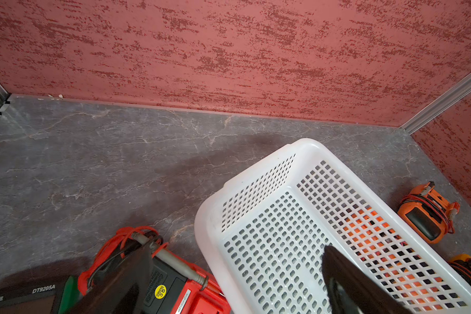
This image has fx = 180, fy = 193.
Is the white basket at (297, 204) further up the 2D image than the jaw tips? yes
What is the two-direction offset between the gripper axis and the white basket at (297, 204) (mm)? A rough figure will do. 128 to the right, 161 down
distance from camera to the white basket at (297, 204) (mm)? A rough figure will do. 366
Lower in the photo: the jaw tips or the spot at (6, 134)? the jaw tips
